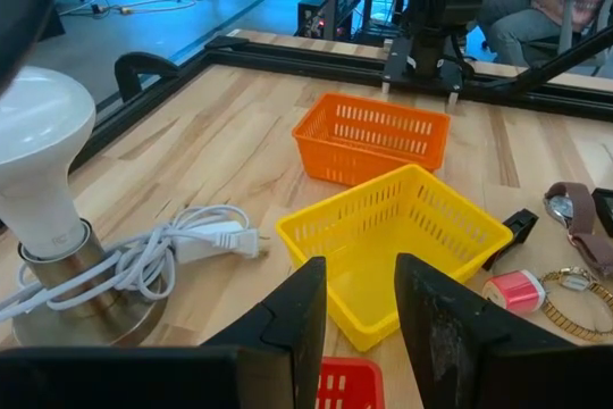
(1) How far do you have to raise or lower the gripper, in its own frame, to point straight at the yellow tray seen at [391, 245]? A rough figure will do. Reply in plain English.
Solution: The TCP, moving up or down in the gripper frame to center on the yellow tray seen at [391, 245], needs to go 4 in down.
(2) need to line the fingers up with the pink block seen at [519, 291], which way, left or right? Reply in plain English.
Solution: To reach the pink block seen at [519, 291], the hand has to go right.
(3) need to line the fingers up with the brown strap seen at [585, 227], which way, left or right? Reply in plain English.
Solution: To reach the brown strap seen at [585, 227], the hand has to go right.
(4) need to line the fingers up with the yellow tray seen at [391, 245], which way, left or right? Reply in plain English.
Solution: To reach the yellow tray seen at [391, 245], the hand has to go right.
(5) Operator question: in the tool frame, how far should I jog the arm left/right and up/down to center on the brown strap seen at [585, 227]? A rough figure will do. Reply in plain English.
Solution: The alignment correction needed for the brown strap seen at [585, 227] in the tool frame is 9 in to the right and 3 in down.
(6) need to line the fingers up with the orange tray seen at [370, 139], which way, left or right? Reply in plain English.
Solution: To reach the orange tray seen at [370, 139], the hand has to go right.
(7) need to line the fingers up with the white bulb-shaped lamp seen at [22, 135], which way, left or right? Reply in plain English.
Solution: To reach the white bulb-shaped lamp seen at [22, 135], the hand has to go left.
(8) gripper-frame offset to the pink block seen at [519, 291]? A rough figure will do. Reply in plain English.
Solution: The fingertips will meet the pink block seen at [519, 291] after a gripper-frame move of 5 in to the right, 4 in down and 6 in forward.
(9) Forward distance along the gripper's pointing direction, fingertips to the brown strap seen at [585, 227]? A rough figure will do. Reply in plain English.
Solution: The fingertips would draw level with the brown strap seen at [585, 227] after a forward move of 9 in.
